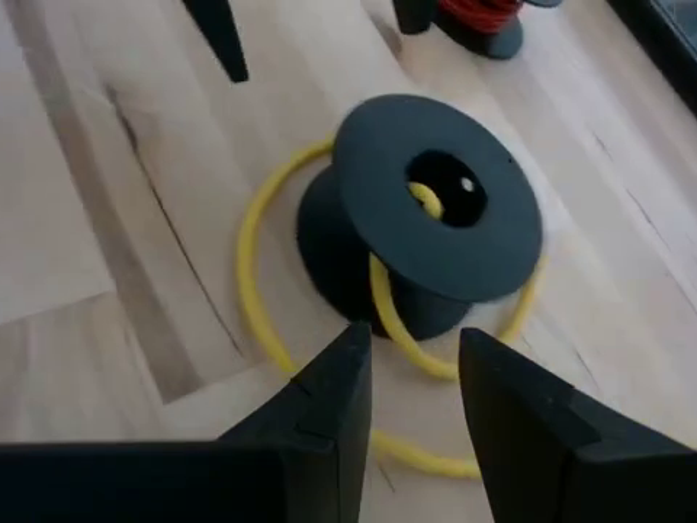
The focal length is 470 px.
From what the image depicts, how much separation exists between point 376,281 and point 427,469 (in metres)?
0.054

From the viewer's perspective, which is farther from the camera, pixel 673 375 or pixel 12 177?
pixel 673 375

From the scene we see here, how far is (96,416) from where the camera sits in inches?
4.16

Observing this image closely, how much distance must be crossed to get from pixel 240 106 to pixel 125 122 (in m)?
0.036

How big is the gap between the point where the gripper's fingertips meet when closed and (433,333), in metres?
0.040

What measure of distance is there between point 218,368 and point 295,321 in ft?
0.079

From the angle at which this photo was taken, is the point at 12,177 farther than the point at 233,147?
No

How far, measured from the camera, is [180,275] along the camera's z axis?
126mm

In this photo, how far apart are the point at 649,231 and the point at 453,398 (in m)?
0.152

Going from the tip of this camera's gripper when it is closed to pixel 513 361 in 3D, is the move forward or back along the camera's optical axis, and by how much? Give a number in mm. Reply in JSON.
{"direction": "back", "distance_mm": 25}

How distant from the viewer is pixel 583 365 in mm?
166

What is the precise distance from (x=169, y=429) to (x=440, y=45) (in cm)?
19.7

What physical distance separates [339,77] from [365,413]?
0.138m

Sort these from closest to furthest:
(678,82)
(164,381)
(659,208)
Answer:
1. (164,381)
2. (659,208)
3. (678,82)

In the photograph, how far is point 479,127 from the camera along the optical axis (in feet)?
0.482

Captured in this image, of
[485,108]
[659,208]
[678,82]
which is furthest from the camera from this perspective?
[678,82]

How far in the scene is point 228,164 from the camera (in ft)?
0.482

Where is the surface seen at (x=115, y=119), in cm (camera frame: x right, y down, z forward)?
(-6.7, -4.1, 13.9)

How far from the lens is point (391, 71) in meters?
0.197

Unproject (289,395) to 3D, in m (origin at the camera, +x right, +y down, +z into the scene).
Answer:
(-0.009, 0.020, 0.071)

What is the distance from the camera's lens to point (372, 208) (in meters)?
0.117

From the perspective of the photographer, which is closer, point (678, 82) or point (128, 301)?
point (128, 301)

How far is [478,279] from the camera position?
0.119 metres

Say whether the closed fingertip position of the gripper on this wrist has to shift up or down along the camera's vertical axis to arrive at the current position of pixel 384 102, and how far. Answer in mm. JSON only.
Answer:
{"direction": "up", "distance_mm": 65}

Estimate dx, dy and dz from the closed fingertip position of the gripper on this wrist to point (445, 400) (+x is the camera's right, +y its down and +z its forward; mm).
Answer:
(12, 22, 31)

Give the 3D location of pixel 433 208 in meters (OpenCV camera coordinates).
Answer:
(0.023, -0.014, 0.126)

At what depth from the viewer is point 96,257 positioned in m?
0.120
